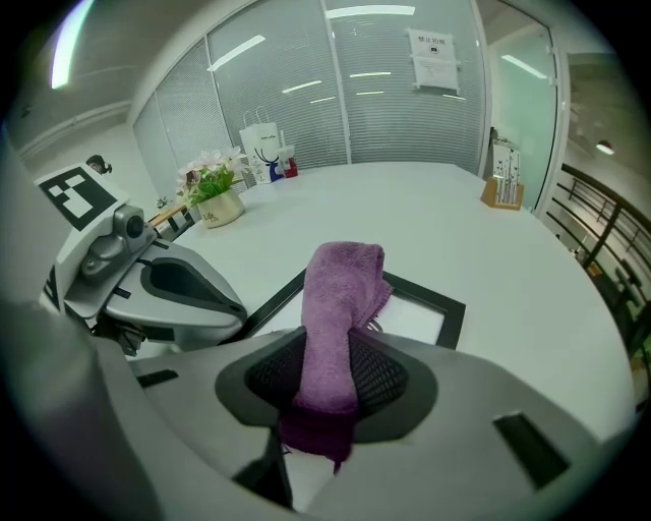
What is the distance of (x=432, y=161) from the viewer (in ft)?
3.288

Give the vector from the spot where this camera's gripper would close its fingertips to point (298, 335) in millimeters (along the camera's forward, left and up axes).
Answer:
(-13, 12, 0)

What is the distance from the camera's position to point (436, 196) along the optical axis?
0.956 feet

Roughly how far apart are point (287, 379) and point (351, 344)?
4.6 cm

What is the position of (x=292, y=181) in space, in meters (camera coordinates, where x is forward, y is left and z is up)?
(0.615, 0.152, 0.319)

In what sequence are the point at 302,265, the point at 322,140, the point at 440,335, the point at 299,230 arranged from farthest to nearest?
the point at 322,140 → the point at 299,230 → the point at 302,265 → the point at 440,335

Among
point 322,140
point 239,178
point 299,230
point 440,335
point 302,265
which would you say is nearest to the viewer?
point 440,335

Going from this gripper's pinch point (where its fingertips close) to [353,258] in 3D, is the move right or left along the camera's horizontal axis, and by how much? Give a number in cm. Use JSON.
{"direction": "right", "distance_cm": 2.8}

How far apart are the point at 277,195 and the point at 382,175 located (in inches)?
14.29

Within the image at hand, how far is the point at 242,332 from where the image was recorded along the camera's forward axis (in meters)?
0.119

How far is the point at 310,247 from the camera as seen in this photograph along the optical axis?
215mm

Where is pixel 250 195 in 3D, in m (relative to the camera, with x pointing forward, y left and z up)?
(0.575, 0.320, 0.248)

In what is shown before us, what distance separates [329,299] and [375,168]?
655mm

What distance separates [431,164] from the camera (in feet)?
1.934

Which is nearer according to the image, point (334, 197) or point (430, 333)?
point (430, 333)

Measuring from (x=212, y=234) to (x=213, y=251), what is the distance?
0.373 ft

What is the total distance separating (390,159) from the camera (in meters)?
1.095

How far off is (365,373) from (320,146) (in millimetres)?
1476

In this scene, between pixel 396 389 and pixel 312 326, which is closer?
pixel 396 389

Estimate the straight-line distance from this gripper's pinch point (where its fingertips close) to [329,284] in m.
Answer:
0.033

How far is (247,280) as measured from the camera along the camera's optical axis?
184 mm

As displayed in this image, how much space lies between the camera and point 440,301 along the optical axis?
109mm

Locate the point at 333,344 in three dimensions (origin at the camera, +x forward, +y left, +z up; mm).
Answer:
(94, -3, -59)

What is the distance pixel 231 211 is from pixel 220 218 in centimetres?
3.6

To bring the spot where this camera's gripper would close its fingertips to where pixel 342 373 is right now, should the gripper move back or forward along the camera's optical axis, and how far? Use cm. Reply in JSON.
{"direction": "back", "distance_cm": 2.1}

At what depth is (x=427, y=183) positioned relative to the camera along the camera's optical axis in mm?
367

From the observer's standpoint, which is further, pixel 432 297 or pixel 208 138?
pixel 208 138
